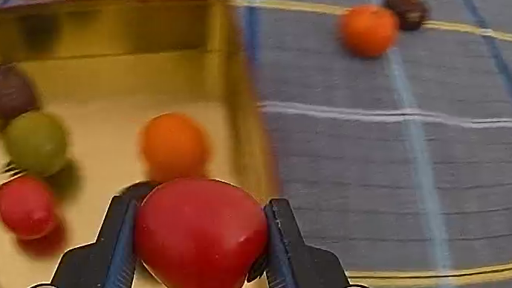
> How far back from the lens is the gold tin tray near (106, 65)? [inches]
Approximately 11.8 in.
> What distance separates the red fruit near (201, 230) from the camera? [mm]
About 100 mm from the camera.
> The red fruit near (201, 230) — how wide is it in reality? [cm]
Best guess: 3.0 cm.
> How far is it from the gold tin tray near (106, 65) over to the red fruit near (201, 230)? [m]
Looks like 0.214 m.
